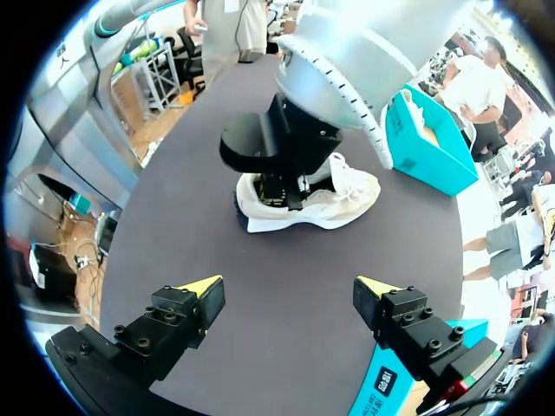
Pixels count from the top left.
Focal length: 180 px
Q1. What margin of depth does pixel (447, 214) have over pixel (336, 212)?
A1. about 4.2 inches

Q2. Tell me the distance between pixel (229, 276) and pixel (254, 355).
A2. about 6.4 inches

Q3. Quick one: depth of pixel (173, 281)?
A3. about 11.1 inches

Q4. is pixel (229, 276) closer than 16 inches to the camera
A4. yes

Q5. Could you tell me how far apart pixel (173, 281) and pixel (434, 207) really are?
A5. about 27.0 inches

Q6. In terms of distance to the camera, which is greater: pixel (254, 355) or pixel (421, 137)?
A6. pixel (421, 137)

Q7. I'd like to know the distance between pixel (447, 214) and pixel (336, 212).
A7. about 16.9 inches

Q8. Find the distance between pixel (434, 207) and the camera.
A8. about 16.5 inches

